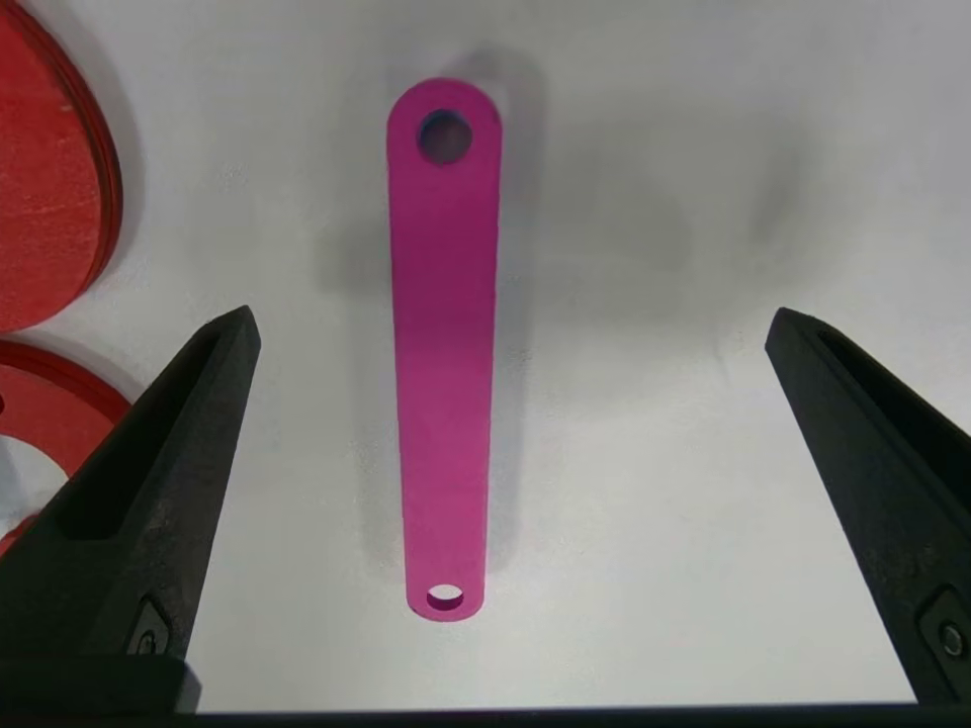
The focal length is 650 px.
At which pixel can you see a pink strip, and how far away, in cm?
(442, 344), 13.1 cm
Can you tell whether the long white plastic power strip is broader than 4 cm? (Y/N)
I can't answer that: there isn't a long white plastic power strip in the photo.
